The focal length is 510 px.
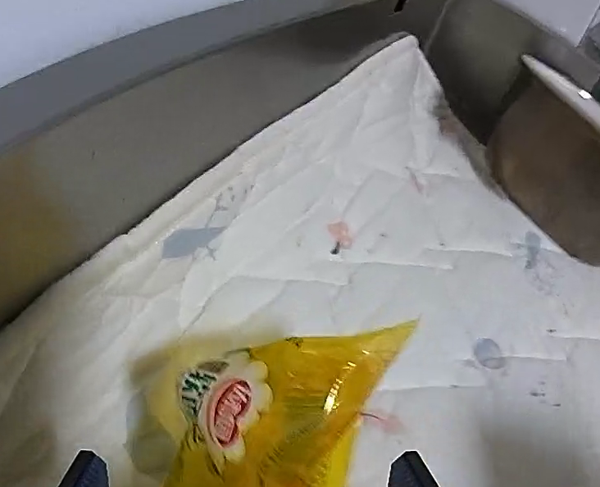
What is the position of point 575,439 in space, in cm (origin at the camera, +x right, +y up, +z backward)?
(15.5, -10.0, -23.4)

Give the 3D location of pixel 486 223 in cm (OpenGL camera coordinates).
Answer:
(13.3, 1.8, -34.5)

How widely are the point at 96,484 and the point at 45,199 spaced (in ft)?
0.244

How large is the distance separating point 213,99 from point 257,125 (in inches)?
1.89

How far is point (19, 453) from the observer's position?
0.140 metres

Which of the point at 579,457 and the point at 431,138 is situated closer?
the point at 579,457

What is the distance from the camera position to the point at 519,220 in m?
0.365

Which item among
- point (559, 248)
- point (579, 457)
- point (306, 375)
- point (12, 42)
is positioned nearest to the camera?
point (12, 42)

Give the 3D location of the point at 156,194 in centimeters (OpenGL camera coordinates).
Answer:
(-5.1, 1.8, -17.5)

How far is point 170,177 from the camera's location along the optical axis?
0.179 m

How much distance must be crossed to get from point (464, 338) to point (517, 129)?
0.618 feet

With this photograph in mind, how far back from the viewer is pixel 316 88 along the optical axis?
0.268m

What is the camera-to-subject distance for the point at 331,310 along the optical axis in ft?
0.800

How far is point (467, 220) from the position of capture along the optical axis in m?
0.339

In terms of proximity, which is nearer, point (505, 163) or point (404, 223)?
point (404, 223)

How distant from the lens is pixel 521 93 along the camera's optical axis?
0.356m

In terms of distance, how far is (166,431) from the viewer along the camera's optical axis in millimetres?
176

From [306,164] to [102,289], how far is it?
0.147m

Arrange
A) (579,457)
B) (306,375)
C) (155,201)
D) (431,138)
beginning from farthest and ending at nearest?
(431,138), (579,457), (155,201), (306,375)

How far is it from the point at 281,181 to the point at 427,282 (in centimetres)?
10.0

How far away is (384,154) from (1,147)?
0.280 metres

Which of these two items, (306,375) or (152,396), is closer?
(306,375)

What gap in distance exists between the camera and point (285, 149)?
0.251 meters
